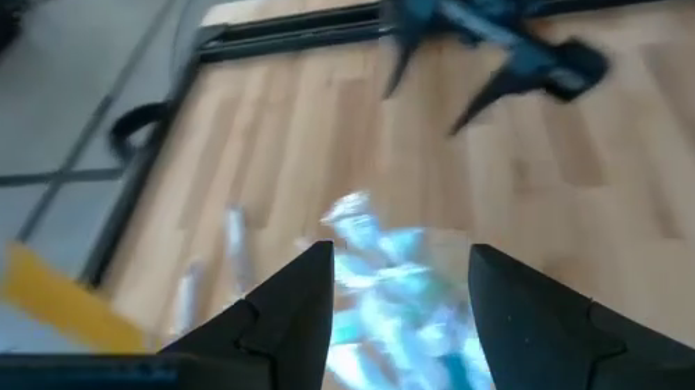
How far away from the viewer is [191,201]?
1.854 ft

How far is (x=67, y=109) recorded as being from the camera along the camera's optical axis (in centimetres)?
231.0

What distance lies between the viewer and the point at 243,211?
0.536 m

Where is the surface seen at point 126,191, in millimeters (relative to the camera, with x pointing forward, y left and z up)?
(577, 280, 4)

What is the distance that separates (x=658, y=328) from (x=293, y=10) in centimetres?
68.0

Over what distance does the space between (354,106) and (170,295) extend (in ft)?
1.061

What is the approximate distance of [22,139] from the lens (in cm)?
222.6

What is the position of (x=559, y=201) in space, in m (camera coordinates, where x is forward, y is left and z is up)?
(0.447, -0.213, -0.006)

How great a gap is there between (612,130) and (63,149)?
7.486 ft

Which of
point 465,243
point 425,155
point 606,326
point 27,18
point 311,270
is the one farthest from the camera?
point 27,18

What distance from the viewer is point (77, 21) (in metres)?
2.939

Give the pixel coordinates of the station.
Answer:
(392, 305)

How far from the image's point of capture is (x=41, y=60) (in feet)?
8.888

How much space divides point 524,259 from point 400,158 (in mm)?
185

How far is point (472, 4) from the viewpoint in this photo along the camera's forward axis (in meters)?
0.305

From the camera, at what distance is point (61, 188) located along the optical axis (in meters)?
1.952

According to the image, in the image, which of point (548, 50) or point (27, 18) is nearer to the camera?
point (548, 50)

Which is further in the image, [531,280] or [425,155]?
[425,155]
